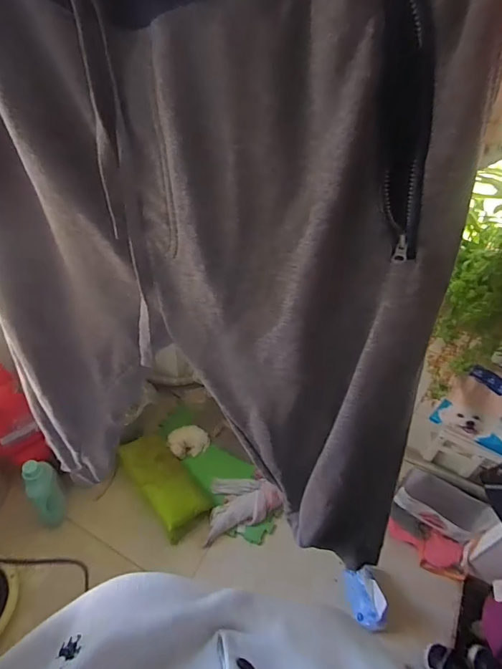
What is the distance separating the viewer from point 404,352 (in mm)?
331

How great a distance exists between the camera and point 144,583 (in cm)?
32.6

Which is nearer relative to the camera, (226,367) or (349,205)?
(349,205)

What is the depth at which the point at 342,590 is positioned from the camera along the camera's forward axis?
140.9 cm

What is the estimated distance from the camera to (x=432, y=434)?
1.553m

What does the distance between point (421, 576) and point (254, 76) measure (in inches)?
68.95

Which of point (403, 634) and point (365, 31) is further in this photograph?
point (403, 634)

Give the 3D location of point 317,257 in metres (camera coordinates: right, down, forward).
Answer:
(0.047, -0.054, 0.293)

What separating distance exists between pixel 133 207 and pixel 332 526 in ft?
1.542

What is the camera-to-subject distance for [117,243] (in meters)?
0.343

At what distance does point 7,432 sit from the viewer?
53.02 inches

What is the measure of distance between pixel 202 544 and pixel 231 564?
123 millimetres

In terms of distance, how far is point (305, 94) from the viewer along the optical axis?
243 mm

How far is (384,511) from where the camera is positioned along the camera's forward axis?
0.540 meters

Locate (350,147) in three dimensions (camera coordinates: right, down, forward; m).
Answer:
(0.058, -0.109, 0.242)

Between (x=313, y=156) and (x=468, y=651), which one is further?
(x=468, y=651)

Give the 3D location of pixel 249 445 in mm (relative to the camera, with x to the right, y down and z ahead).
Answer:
(-1, 137, 515)

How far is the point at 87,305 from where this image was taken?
41.9 cm

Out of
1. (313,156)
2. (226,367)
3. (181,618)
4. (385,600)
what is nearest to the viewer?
(313,156)

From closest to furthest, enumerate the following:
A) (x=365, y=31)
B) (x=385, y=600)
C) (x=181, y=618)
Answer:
(x=365, y=31), (x=181, y=618), (x=385, y=600)

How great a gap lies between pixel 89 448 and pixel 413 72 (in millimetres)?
604

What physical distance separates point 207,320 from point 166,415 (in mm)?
1508

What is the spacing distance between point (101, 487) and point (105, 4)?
1.575 metres
